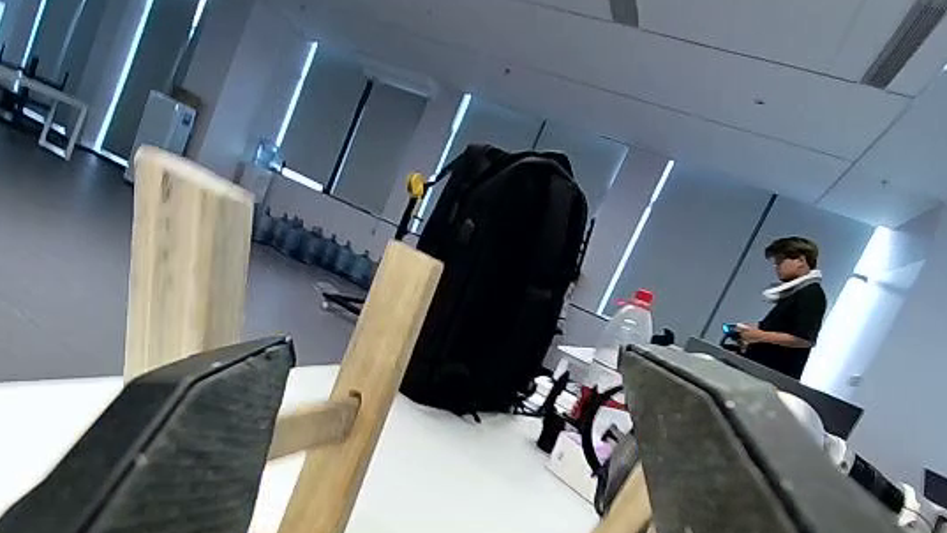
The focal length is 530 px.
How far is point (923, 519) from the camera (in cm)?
34.8
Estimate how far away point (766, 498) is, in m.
0.06
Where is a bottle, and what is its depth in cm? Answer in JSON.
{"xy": [632, 327], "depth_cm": 93.1}
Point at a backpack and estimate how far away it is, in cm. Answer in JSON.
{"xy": [533, 195], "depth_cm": 79.5}
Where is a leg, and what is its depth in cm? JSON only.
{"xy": [385, 336], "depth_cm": 30.7}
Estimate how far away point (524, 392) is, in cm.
97.8
